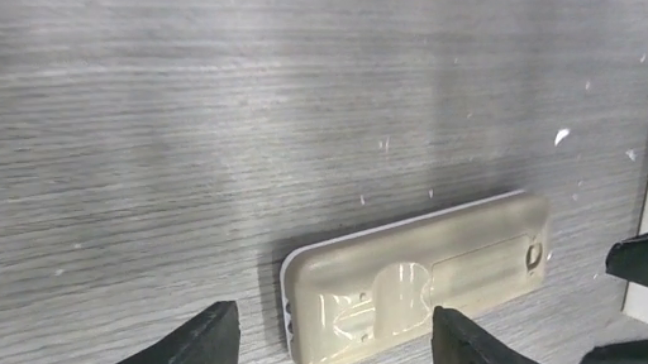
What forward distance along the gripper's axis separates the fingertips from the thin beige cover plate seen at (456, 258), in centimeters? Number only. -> 5.6
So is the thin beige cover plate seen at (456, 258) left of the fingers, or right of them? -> right
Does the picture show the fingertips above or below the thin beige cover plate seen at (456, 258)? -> below
